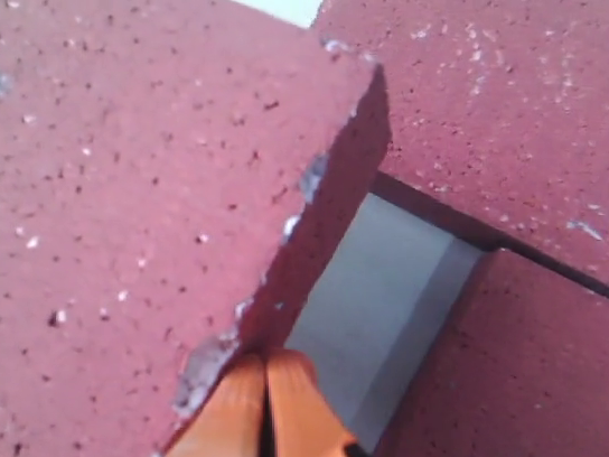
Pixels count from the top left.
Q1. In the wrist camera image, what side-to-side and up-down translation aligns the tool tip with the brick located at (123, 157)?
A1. Slide 31 mm left and 48 mm up.

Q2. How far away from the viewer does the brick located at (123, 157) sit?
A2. Approximately 118 mm.

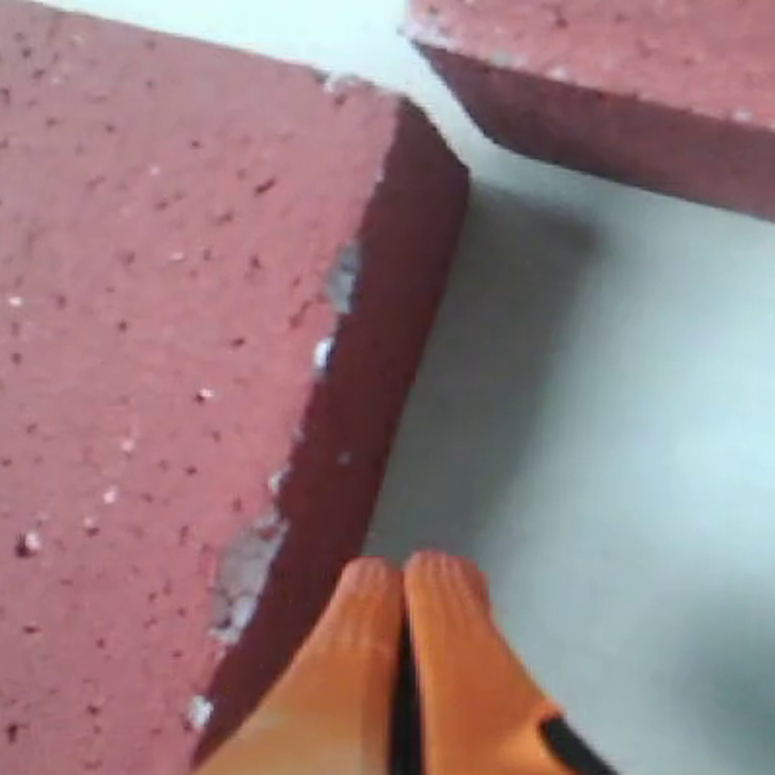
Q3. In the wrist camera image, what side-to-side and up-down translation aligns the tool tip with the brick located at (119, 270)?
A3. Slide 41 mm left and 38 mm up.

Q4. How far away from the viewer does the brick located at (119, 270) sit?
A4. Approximately 136 mm.

